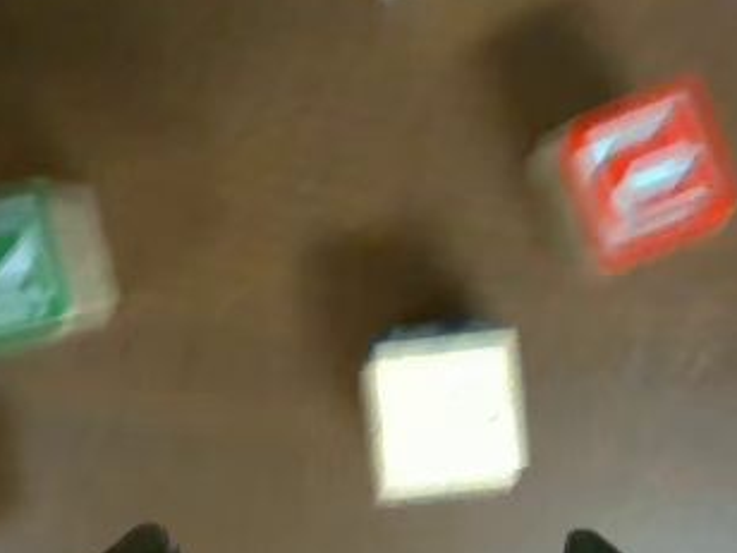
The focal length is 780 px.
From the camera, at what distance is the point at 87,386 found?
7.70 inches

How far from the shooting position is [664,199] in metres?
0.163

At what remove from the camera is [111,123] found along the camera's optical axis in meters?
0.194

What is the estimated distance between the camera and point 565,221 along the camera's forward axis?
18.7 cm

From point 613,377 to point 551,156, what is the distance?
0.200 ft

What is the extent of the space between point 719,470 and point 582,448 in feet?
0.117

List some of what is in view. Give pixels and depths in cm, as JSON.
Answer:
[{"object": "green-letter cube", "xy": [13, 269], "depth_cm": 16.4}, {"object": "pale wood block", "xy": [441, 410], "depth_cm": 16.6}]

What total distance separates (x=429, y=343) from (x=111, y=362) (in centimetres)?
8.3

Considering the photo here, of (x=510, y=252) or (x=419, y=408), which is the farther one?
(x=510, y=252)

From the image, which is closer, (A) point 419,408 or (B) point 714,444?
(A) point 419,408

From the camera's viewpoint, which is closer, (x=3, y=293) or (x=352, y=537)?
(x=3, y=293)

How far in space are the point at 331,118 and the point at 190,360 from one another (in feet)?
0.231

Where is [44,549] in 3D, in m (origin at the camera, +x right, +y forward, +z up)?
(-0.083, 0.196, -0.070)

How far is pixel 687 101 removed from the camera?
0.163 metres

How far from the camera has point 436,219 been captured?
19.6 cm

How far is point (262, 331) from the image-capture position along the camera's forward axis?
0.643ft

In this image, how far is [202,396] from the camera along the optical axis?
196mm

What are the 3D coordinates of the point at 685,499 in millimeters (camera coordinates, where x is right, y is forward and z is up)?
(81, 199, -57)
